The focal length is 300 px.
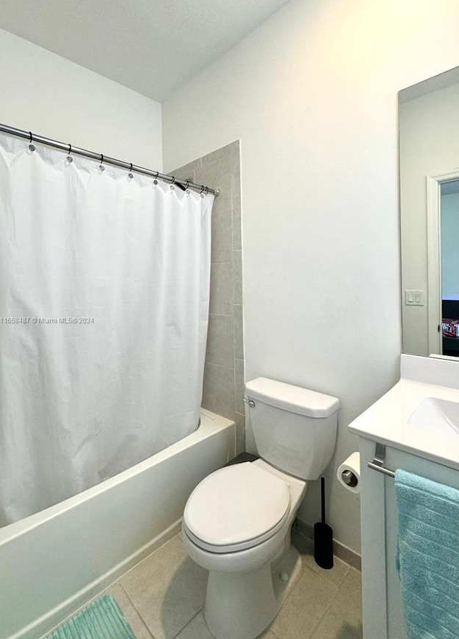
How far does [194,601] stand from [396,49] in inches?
87.9

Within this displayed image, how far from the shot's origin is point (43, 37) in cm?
149

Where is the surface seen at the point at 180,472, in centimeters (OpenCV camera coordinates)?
(-24, 75, 146)

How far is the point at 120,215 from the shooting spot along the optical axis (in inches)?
55.2

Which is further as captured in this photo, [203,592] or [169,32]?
[169,32]

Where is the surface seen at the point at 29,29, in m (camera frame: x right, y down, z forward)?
(-0.97, -1.41, 1.44)

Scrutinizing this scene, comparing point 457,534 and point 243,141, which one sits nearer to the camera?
point 457,534

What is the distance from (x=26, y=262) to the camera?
1166 mm

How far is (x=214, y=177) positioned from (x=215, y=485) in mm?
1593

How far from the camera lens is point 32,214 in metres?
1.17

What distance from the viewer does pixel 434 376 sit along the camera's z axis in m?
1.05

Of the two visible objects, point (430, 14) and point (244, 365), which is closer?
point (430, 14)

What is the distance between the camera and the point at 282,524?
1045mm

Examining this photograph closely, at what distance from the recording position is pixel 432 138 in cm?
103

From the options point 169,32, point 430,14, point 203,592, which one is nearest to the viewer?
point 430,14

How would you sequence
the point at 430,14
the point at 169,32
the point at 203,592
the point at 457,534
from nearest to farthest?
the point at 457,534 < the point at 430,14 < the point at 203,592 < the point at 169,32

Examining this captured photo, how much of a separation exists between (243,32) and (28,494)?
2383 millimetres

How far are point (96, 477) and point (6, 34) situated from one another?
220 centimetres

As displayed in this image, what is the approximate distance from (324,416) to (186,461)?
730 millimetres

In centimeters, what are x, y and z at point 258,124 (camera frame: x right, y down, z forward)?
(15, -98, 150)

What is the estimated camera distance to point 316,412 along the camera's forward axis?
3.96ft

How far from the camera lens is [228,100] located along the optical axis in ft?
5.34

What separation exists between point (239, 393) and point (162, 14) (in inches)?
75.2
